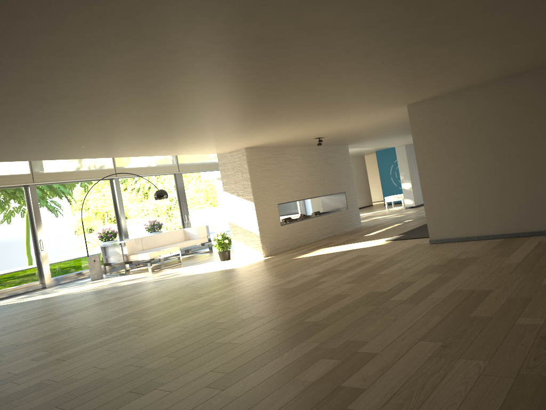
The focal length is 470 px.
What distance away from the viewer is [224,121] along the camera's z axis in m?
5.47

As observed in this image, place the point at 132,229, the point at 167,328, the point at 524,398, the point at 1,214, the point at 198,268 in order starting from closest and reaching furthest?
the point at 524,398
the point at 167,328
the point at 198,268
the point at 1,214
the point at 132,229

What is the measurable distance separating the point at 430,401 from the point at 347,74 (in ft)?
9.61

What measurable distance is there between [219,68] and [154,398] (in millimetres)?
2183

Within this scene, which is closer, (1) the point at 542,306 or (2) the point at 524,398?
(2) the point at 524,398

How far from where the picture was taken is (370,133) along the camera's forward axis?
30.9ft

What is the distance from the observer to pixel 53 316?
19.3 feet

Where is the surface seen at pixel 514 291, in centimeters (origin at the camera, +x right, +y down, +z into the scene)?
(178, 68, 349)

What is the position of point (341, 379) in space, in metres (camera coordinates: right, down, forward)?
(0.35, 0.93, 2.42)

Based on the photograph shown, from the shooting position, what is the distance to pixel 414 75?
185 inches

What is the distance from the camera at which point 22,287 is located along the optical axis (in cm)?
913

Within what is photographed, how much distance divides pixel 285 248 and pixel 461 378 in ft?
21.7

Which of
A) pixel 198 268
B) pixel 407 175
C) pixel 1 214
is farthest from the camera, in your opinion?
pixel 407 175

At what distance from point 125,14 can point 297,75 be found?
1.90 metres

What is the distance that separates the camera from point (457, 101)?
6.14 metres

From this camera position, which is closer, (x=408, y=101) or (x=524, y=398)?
(x=524, y=398)

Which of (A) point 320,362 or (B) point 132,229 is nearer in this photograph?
(A) point 320,362

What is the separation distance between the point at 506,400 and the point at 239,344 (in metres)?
1.86

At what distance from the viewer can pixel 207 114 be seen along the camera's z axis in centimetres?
489

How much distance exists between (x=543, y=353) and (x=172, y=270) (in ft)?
23.4

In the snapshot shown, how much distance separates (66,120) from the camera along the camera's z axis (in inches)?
163

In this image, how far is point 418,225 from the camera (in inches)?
363

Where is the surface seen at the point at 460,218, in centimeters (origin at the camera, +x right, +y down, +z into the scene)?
(249, 26, 626)
